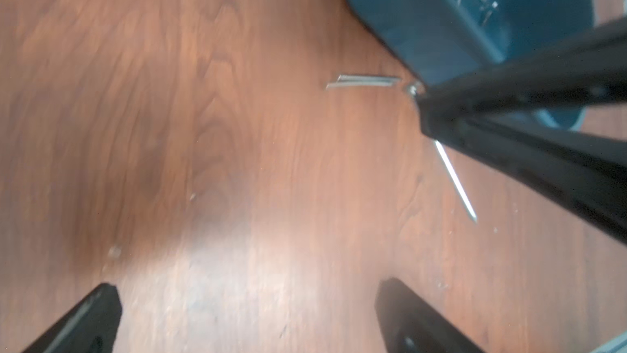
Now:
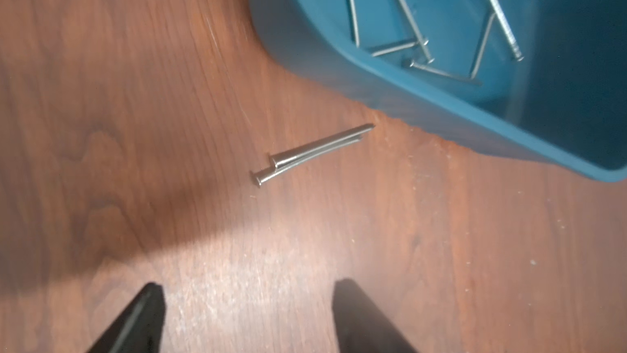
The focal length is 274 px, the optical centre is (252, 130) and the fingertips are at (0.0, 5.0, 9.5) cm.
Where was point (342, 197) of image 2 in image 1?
[375, 122]
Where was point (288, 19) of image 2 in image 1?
out of view
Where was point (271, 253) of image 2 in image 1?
[323, 145]
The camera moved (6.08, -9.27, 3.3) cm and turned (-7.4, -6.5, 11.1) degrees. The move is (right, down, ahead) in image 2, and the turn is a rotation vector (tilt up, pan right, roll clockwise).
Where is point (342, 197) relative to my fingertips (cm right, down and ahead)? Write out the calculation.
Same point in image 1: (375, 122)
Lens distortion: small
With the camera's turn undone = (375, 122) rotated by (7.4, 6.5, -11.1) degrees = (409, 56)
Parallax in y = 56 - 197 = -141 px
Pixels from centre = 56 - 130 = -74 px
Depth = (focal length * move down - pixels from centre * move ahead) / parallax = (274 * (-9.27) - (-74) * 3.3) / (-141) = (-2539.98 - (-244.2)) / (-141) = -2295.78 / (-141) = 16.3 cm
Right of the camera ≈ 5.4 cm
Down from the camera ≈ 3.8 cm
Offset = (right, down, depth) - fingertips = (5.4, 3.8, 16.3) - (0.0, 5.0, 9.5) = (5.4, -1.2, 6.8) cm
Between the fingers? no
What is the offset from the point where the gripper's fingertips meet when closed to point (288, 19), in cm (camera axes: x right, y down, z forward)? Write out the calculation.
Same point in image 1: out of view, so can't triangulate
Estimated depth ≈ 10.1 cm
Right of the camera ≈ 1.3 cm
Down from the camera ≈ -3.8 cm
Offset = (right, down, depth) - fingertips = (1.3, -3.8, 10.1) - (0.0, 5.0, 9.5) = (1.3, -8.8, 0.6) cm
Between the fingers? no
